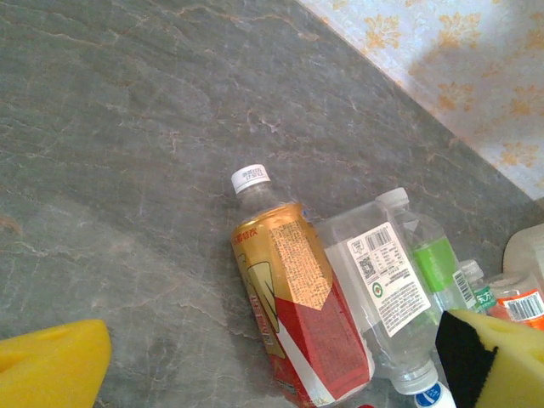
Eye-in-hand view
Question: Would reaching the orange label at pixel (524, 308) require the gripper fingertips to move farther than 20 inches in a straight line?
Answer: no

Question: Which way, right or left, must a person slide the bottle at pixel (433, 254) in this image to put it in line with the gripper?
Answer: left

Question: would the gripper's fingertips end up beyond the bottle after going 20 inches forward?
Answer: yes

